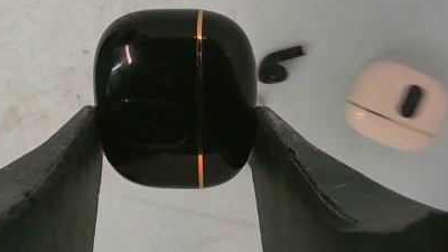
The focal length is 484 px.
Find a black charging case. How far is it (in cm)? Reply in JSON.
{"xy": [176, 99], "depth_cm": 12.6}
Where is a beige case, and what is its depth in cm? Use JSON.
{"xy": [396, 104], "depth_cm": 26.0}
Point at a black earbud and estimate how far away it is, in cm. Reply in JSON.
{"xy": [274, 59], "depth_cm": 27.1}
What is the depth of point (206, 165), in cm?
13.1
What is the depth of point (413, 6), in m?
0.276
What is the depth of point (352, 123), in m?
0.272
